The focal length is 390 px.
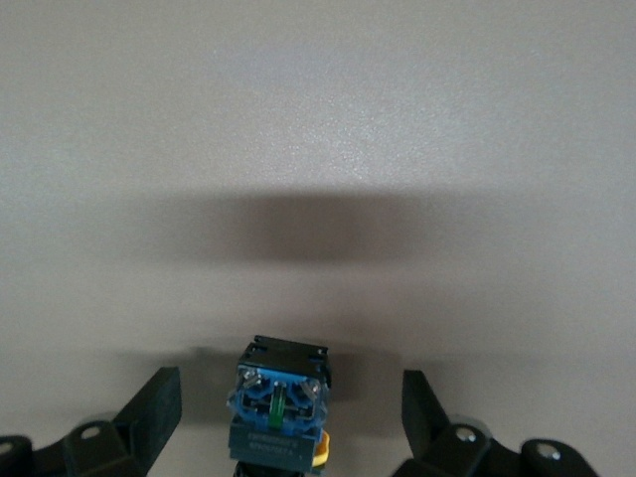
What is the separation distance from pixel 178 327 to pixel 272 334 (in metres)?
0.04

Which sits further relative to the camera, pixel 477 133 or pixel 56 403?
pixel 56 403

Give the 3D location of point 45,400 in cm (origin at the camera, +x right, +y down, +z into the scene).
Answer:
(-12.6, 7.4, 17.5)

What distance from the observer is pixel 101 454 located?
9.8 cm

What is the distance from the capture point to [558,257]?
152 mm

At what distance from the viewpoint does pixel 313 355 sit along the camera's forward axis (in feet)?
0.51

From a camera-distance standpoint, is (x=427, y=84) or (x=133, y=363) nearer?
(x=427, y=84)

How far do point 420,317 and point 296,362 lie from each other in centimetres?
5.4

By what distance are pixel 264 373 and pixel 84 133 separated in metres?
0.12

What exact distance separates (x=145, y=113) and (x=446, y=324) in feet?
0.49

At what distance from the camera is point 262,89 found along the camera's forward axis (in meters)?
0.15

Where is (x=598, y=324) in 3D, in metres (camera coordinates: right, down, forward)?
(0.113, 0.034, 0.155)

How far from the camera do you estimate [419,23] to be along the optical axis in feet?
0.47

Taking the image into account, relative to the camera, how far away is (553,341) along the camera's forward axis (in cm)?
15.7

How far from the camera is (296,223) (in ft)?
0.52

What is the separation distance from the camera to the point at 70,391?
0.17 meters
